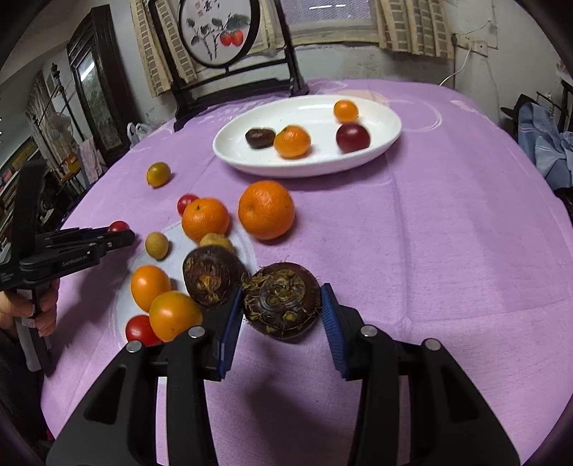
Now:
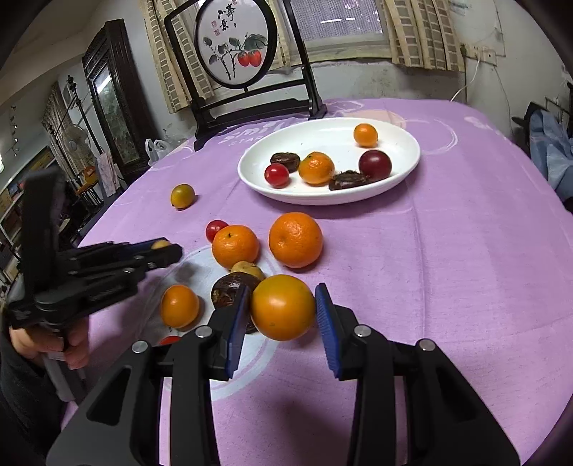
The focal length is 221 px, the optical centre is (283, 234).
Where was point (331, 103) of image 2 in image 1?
[314, 83]
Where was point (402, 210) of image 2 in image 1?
[381, 183]
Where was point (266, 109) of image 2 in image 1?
[247, 89]
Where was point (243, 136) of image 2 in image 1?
[223, 115]
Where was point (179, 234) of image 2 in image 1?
[153, 211]
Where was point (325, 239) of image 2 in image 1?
[297, 210]
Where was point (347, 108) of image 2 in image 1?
[329, 88]
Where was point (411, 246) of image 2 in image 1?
[390, 218]
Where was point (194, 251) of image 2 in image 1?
[167, 228]
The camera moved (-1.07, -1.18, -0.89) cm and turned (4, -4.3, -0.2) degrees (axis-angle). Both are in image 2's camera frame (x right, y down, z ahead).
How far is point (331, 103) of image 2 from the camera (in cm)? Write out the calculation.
Same point in image 1: (314, 83)
Lens distortion: too large to triangulate
Estimated depth ≈ 52.5 cm
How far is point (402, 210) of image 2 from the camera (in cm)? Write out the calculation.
Same point in image 1: (381, 183)
Lens distortion: too large to triangulate
Estimated depth ≈ 20.1 cm
